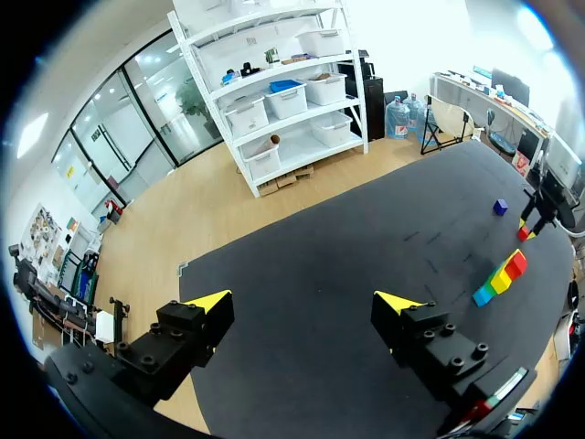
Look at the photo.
What's the range from the camera to the spot at (153, 155)? Use a full sentence. From the viewpoint of this photo, the spot at (153, 155) is 2.28 m away.
The spot at (226, 240) is it farther from camera than the spot at (262, 347)? Yes.
How far off is the spot at (254, 210) from the spot at (161, 188)? Use a full sentence. The distance separating the spot at (161, 188) and the spot at (254, 210) is roughly 1.94 m.
quick q: the spot at (161, 188) farther from cam than the spot at (201, 262)? Yes.
Which is nearest the camera out of the spot at (237, 139) and the spot at (254, 210)? Use a full sentence. Of the spot at (237, 139) and the spot at (254, 210), the one in front from the camera's view is the spot at (237, 139).
How much distance lies between the spot at (226, 240) and the spot at (262, 347), point to point? Reply in plain English. Straight-line distance, the spot at (226, 240) to the spot at (262, 347): 1.25 m.
The spot at (201, 262) is how far from the spot at (153, 155)? Use a full sentence. Between the spot at (153, 155) and the spot at (201, 262), the distance is 3.08 m.
